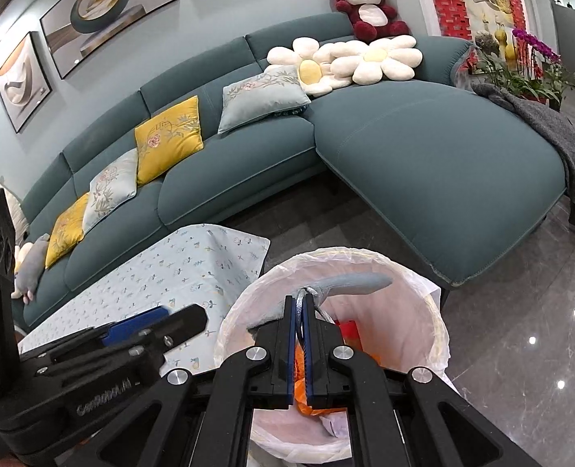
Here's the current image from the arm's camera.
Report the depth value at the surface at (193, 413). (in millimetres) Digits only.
60
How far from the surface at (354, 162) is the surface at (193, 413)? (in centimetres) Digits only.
68.2
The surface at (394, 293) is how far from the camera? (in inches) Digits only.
11.4
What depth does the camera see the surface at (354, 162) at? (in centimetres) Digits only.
65.7
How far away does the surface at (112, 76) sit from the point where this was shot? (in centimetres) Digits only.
110.3
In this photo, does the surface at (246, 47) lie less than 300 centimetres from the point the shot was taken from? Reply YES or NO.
YES
